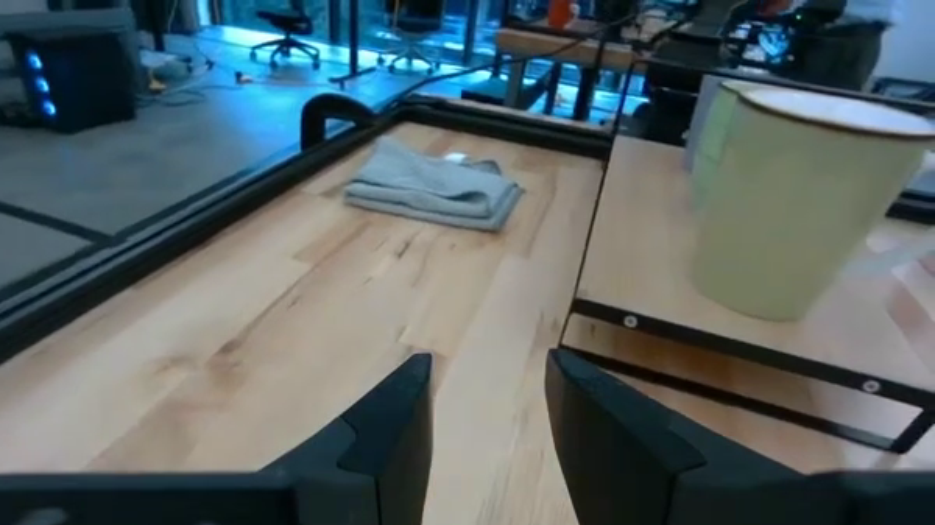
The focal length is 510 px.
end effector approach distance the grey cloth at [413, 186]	40.3 centimetres
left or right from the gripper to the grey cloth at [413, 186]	Left
